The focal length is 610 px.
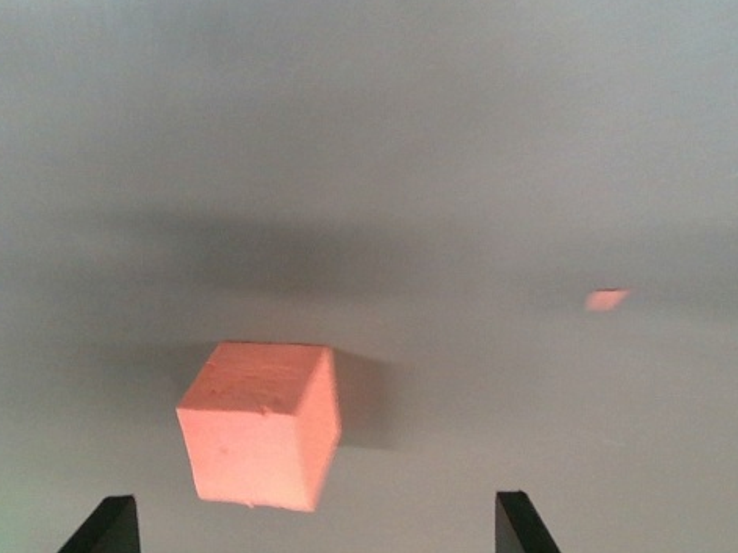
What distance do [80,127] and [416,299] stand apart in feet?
0.630

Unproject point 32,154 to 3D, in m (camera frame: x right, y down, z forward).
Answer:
(-0.179, -0.065, 0.317)

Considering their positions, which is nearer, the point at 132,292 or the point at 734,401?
the point at 734,401

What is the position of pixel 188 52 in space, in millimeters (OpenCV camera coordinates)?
(-83, -103, 278)

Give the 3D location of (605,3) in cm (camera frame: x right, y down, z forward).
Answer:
(9.2, -10.6, 23.6)

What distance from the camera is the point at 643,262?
27.9 centimetres

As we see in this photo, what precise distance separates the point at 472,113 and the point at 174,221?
16.3 centimetres

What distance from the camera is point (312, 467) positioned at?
310mm

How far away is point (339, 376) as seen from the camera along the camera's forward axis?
0.344 m

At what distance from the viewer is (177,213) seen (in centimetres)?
31.7

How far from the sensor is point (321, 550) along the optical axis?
0.417m

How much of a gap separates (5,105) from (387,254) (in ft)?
0.694

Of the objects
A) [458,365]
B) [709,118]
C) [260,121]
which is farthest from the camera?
[458,365]

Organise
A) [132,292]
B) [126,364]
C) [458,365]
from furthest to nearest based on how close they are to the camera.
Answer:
[126,364]
[132,292]
[458,365]

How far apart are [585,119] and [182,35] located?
0.599ft

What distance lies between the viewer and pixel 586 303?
29.3 centimetres

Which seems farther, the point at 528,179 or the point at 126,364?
the point at 126,364

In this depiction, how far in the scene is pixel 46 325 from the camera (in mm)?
372

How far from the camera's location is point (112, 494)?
1.415 feet

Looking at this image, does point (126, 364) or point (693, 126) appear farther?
point (126, 364)

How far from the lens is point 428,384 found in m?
0.335

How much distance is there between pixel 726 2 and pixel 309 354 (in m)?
0.242
